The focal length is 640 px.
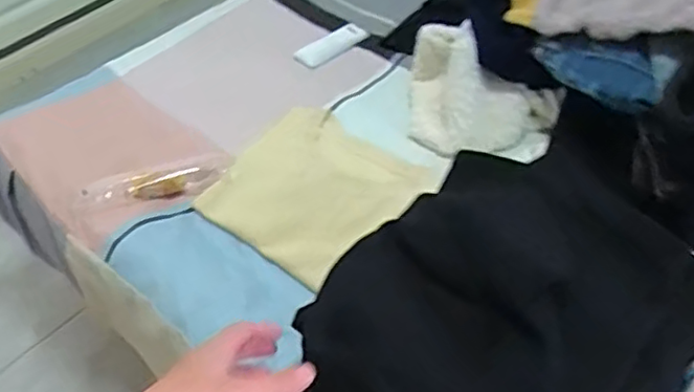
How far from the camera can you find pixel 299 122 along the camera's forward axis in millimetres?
904

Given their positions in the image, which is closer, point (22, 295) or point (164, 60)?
point (164, 60)

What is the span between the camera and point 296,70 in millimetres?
1046

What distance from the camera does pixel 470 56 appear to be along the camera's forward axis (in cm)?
86.7

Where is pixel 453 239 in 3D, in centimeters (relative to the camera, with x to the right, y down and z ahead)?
(9.0, 3.7, 54.7)

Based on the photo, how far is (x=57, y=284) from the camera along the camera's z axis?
4.044 feet

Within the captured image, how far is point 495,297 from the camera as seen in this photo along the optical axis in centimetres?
51.9

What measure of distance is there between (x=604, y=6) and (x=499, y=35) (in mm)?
144

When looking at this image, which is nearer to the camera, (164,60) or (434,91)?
(434,91)

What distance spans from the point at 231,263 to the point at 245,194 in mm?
118

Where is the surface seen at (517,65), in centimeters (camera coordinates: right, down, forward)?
(23.5, -18.0, 89.9)

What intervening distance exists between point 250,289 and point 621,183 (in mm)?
442

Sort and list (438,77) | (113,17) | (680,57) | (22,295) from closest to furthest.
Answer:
(680,57)
(438,77)
(22,295)
(113,17)

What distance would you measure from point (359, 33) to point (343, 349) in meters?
0.719

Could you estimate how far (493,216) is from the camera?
55.7 centimetres

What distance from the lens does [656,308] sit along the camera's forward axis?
1.675 feet

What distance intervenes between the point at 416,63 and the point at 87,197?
0.491m

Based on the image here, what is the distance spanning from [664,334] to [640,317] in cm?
2.4

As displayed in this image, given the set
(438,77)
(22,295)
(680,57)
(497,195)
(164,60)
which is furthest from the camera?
(22,295)

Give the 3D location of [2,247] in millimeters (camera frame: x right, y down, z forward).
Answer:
(-742, 112, 1356)

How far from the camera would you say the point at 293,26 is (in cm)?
108.5

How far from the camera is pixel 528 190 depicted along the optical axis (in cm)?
57.4

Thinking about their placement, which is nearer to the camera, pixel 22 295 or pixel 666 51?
pixel 666 51
